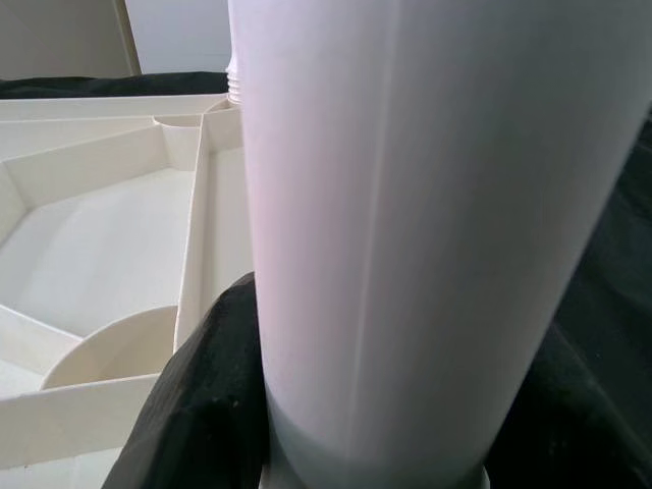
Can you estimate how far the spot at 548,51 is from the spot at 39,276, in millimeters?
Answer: 249 mm
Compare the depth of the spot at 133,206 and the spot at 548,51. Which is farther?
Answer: the spot at 133,206
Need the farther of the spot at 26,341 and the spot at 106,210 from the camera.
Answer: the spot at 106,210
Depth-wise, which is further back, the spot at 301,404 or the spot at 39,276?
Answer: the spot at 39,276
